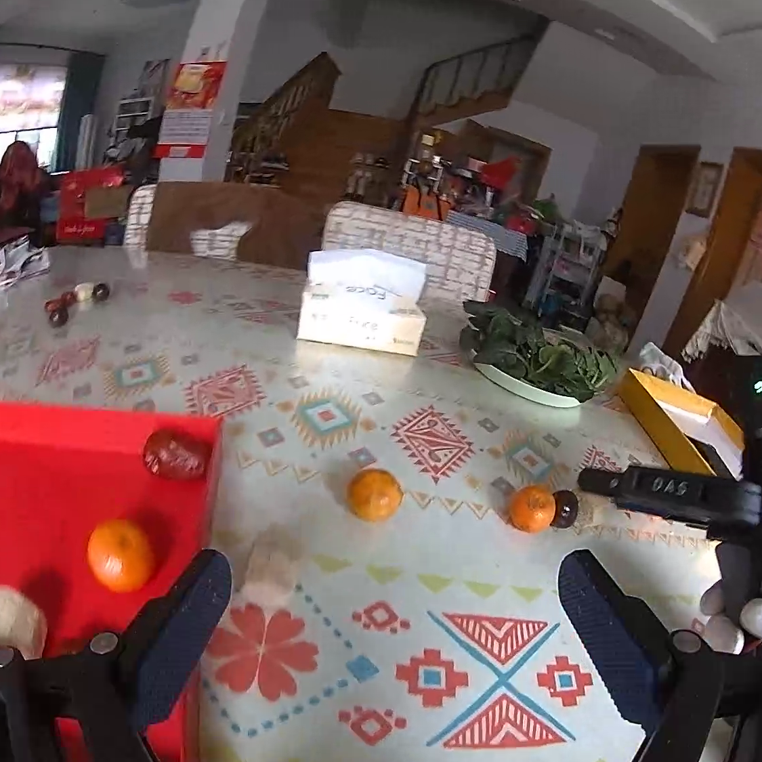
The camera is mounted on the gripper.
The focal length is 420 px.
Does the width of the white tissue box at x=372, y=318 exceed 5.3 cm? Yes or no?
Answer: yes
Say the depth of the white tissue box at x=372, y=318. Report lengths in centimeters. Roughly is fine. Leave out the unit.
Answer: 45
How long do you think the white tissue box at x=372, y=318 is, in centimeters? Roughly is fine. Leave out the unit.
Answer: 14
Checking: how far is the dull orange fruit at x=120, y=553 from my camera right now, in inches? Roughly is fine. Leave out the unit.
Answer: 6
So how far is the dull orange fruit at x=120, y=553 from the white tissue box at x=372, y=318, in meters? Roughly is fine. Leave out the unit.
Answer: 0.36
